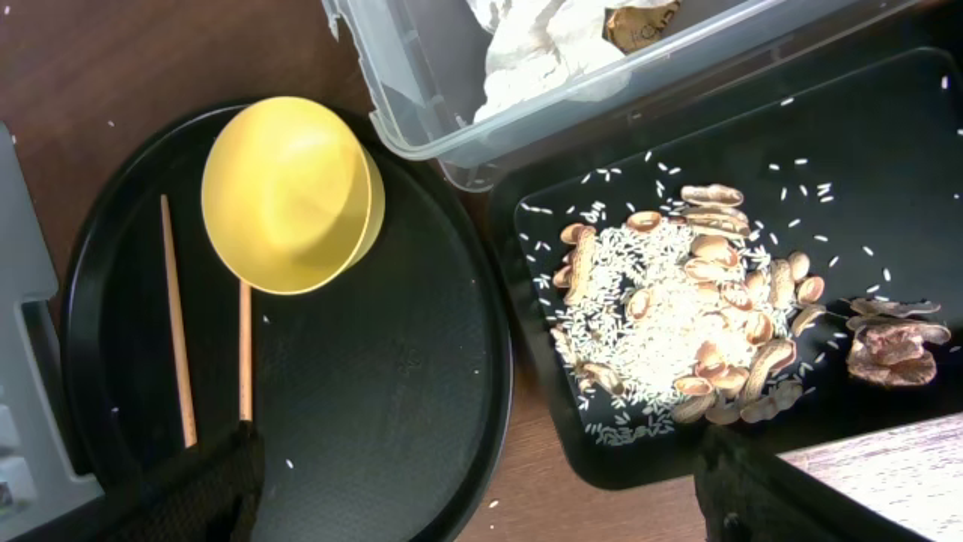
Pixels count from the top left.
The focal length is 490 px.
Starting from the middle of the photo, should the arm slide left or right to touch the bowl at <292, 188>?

Left.

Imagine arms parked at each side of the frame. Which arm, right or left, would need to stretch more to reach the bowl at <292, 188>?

Right.

